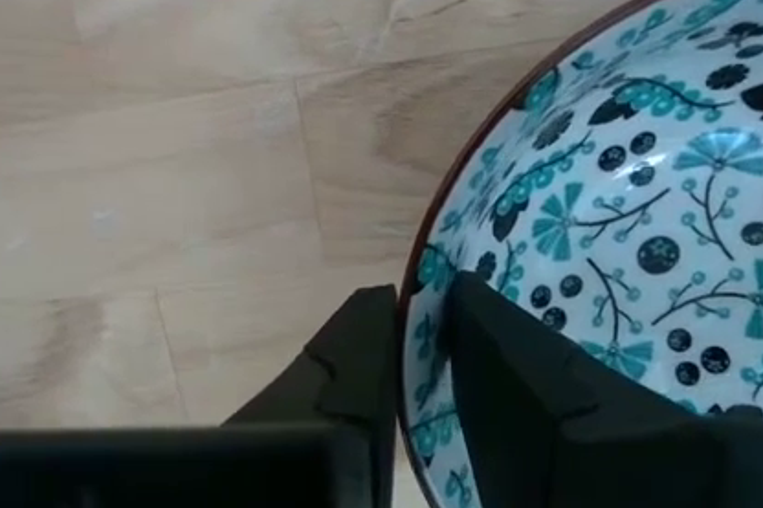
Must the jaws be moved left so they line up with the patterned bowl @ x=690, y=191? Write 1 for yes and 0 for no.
0
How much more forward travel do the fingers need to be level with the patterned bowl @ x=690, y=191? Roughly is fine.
approx. 2 centimetres
